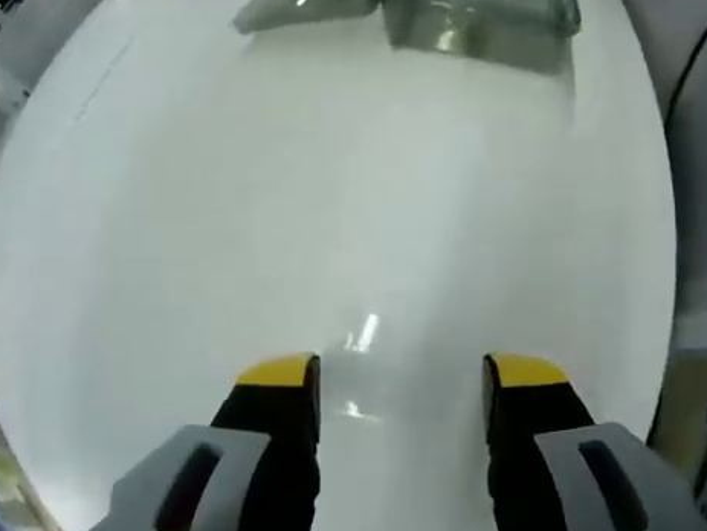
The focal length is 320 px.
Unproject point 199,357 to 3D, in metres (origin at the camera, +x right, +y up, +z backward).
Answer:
(-0.086, -0.053, -0.160)

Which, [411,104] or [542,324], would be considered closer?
[542,324]

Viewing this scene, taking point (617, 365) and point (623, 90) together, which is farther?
point (623, 90)

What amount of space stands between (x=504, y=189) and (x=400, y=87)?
8.6 centimetres

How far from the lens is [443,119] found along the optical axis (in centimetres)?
15.7

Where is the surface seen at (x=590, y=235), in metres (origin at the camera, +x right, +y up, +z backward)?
(0.115, 0.011, -0.128)

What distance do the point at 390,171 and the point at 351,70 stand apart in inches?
3.12

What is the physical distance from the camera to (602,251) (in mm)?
125

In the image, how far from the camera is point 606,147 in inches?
5.21

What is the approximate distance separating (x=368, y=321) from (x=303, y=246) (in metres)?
0.049

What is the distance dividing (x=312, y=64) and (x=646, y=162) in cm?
22.5

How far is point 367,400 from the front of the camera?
138mm

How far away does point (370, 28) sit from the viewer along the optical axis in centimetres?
18.3

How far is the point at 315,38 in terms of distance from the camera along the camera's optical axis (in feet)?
0.628

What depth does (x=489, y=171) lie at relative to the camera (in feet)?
0.478

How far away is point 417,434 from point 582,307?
0.096 m

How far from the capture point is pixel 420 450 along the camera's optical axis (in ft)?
0.421

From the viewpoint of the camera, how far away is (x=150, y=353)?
169 millimetres

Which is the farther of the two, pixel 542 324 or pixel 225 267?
pixel 225 267

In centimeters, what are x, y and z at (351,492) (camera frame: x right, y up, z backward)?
(-0.5, -11.2, -13.0)

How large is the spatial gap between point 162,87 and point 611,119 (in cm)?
35.0
